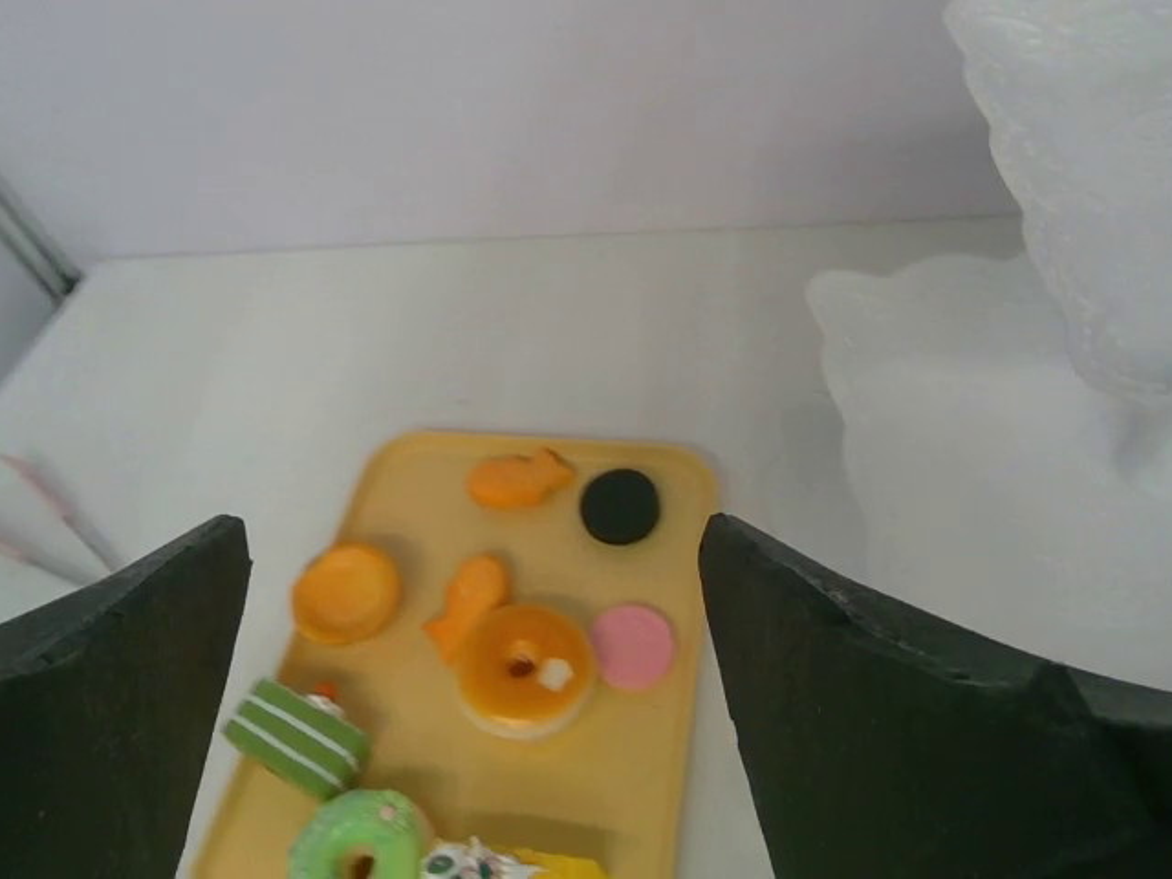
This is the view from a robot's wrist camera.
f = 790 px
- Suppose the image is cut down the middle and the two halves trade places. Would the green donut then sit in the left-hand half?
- no
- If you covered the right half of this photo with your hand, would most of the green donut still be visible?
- yes
